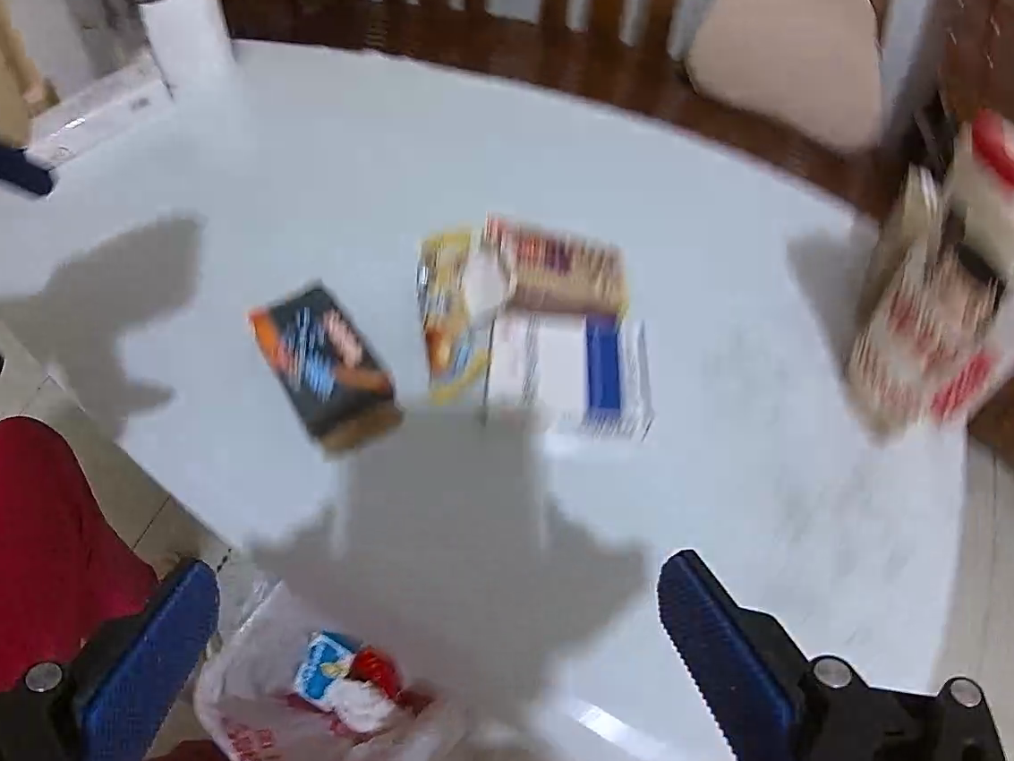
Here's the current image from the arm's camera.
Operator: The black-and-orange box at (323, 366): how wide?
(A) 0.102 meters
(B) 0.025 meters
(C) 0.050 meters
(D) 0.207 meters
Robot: (C) 0.050 meters
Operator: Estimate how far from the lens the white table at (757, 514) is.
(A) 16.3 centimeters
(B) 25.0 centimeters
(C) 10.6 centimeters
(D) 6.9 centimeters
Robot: (B) 25.0 centimeters
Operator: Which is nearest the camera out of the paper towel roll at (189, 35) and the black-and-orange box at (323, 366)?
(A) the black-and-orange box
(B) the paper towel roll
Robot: (A) the black-and-orange box
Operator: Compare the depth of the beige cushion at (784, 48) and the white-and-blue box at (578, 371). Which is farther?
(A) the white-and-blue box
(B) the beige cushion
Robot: (B) the beige cushion
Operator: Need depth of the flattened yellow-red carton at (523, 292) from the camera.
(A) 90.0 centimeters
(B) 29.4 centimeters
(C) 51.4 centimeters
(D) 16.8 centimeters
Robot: (B) 29.4 centimeters
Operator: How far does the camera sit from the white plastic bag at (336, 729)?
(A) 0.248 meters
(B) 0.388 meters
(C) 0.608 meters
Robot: (C) 0.608 meters
